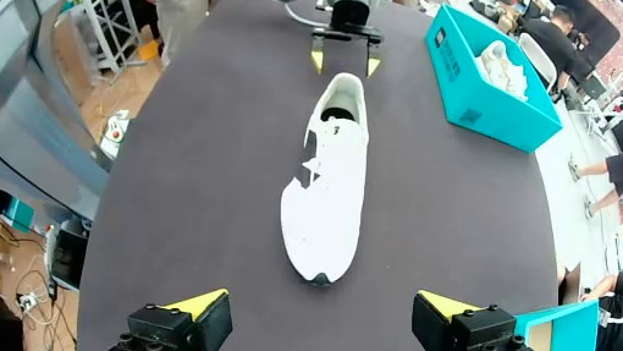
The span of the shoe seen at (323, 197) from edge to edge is 9.3 centimetres.
